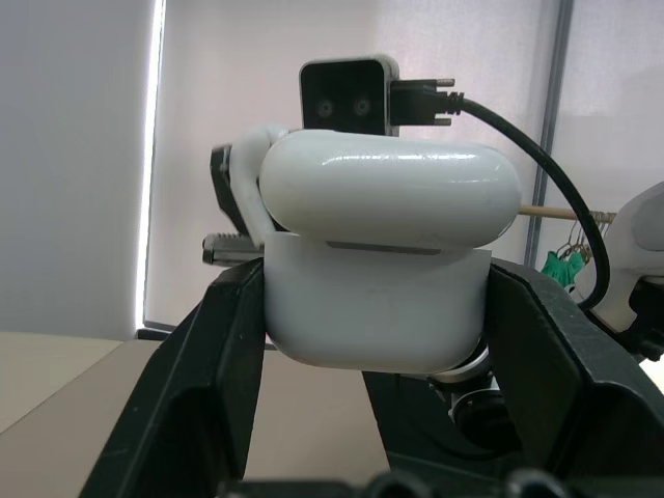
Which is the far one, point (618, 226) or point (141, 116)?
point (141, 116)
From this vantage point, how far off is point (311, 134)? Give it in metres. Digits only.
0.080
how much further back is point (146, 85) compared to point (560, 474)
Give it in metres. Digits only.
0.965
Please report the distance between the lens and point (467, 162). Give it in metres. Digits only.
0.076
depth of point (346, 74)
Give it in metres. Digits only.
0.182
